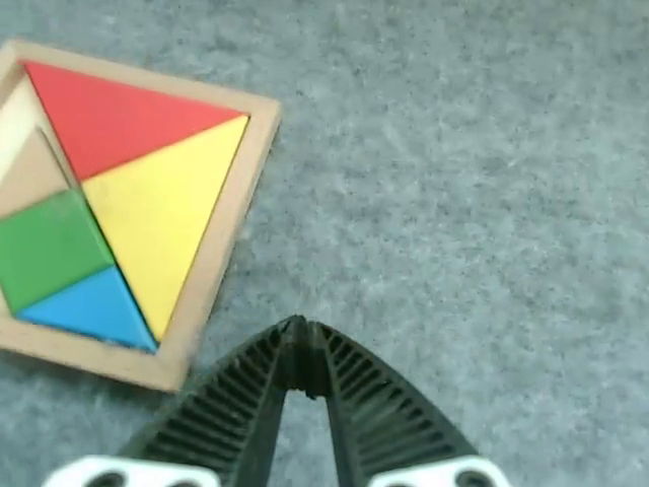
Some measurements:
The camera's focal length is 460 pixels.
- Quick one: depth of the tan triangle at <31, 167>? Measure in mm. Digits only.
= 169
- What's the length of the vector from the tan triangle at <31, 167> to the surface at <259, 437>? Measure in mm. Digits only.
= 142
- If you measured from the camera, how much farther would the surface at <193, 235> be than the surface at <379, 410>? Measure in mm. Digits only.
= 71
